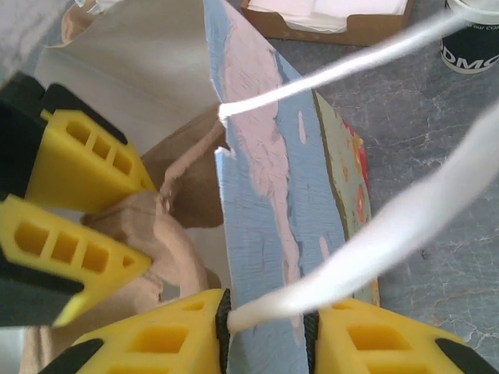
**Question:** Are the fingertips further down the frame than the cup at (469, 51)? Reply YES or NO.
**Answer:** YES

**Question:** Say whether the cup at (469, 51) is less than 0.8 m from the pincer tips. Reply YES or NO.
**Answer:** YES

